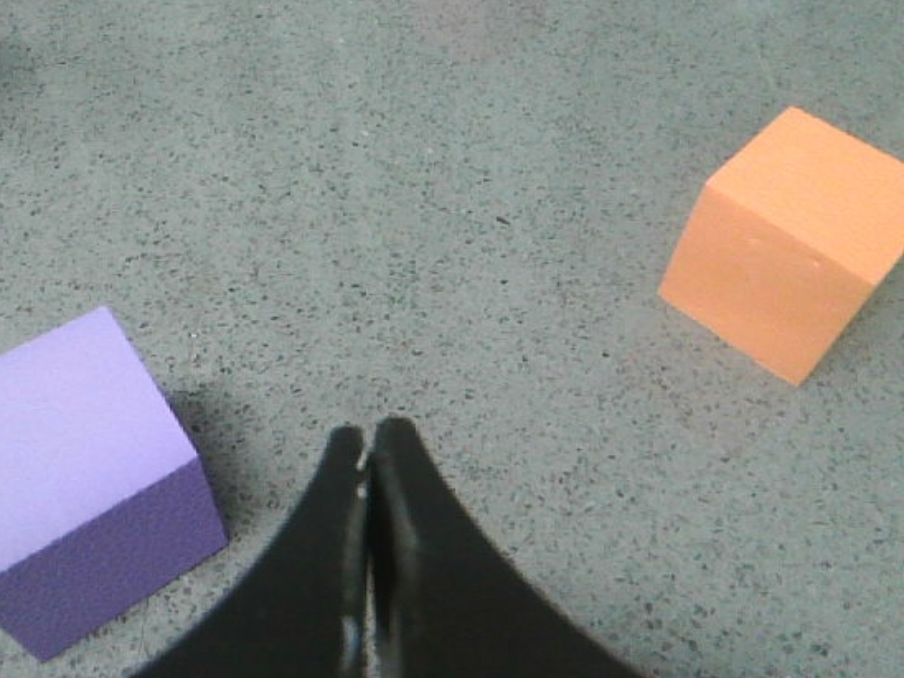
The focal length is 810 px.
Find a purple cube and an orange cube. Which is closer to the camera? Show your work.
Purple cube: at (58, 467), depth ≈ 20.9 cm
Orange cube: at (792, 236), depth ≈ 26.2 cm
Compare the depths: 20.9 < 26.2
Closer to the camera: purple cube
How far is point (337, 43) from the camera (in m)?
0.426
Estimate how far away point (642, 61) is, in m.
0.419
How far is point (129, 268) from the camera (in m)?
0.328
